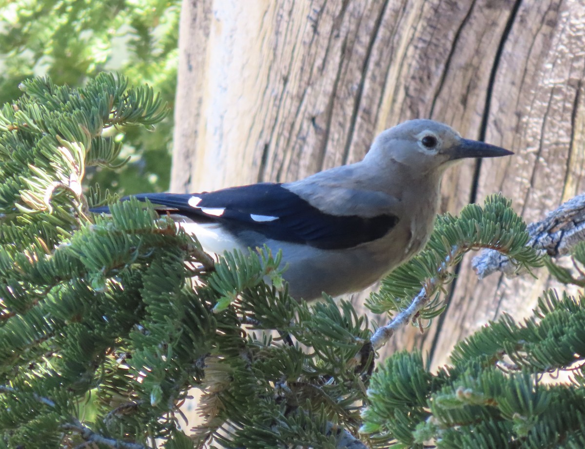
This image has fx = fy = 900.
**Question:** Camera-to-gray bird range?
**Answer:** That's 58.8 cm.

**Question:** Measure the gray bird for me, longest side.
**Answer:** 27.0 cm or so.

